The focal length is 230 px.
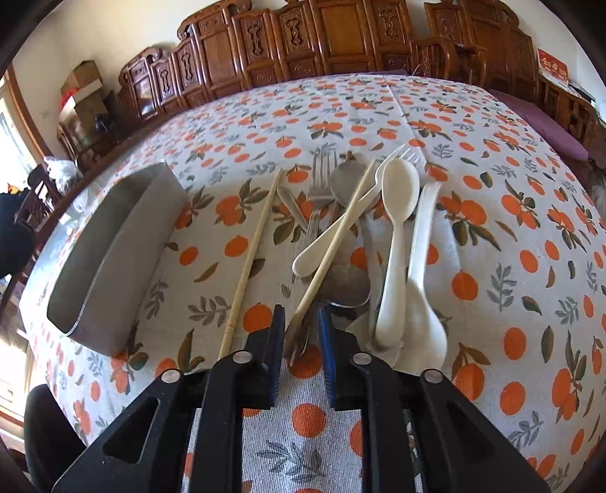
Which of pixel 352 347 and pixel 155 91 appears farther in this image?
pixel 155 91

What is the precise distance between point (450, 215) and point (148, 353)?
262 millimetres

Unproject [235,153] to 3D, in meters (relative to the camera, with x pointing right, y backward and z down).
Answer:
(-0.090, -0.288, -0.139)

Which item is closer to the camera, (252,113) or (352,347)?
(352,347)

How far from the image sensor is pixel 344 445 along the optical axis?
0.09 metres

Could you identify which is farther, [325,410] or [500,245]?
[500,245]

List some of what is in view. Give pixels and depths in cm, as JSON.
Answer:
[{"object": "white spoon", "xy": [398, 235], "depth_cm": 14.5}, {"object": "tray", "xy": [114, 258], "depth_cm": 14.4}, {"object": "pale chopstick", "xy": [250, 262], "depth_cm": 17.2}]

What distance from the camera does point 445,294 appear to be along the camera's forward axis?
12.4cm

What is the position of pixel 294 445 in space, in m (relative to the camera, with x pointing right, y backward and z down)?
(-0.004, -0.094, 0.100)

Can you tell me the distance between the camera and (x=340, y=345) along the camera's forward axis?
0.09m

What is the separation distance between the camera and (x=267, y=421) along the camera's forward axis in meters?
0.10

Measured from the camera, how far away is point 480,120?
244mm

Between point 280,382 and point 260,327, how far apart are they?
0.04 meters

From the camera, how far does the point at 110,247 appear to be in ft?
0.47

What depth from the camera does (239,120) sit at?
0.38m

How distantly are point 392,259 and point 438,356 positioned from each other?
0.205 feet

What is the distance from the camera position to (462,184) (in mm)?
172

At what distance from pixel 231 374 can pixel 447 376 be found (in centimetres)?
11.0
